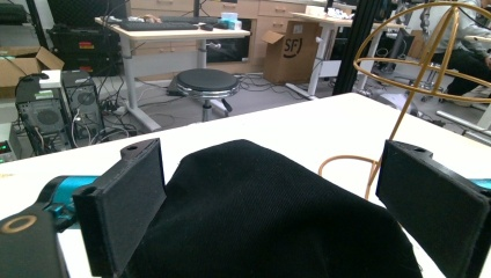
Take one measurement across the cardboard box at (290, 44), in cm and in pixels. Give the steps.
Actual size: about 61.7 cm
Edges: (290, 21), (290, 81)
Apparent size = 81 - 21 = 60 px
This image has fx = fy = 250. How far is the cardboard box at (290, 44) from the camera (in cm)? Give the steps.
Distance from the camera = focal length * actual size / apparent size = 250 * 61.7 / 60 = 257.1 cm
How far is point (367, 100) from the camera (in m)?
0.75
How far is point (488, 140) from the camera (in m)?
1.97
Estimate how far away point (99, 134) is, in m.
1.51
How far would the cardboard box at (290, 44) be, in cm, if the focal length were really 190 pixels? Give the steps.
Distance from the camera = focal length * actual size / apparent size = 190 * 61.7 / 60 = 195.4 cm
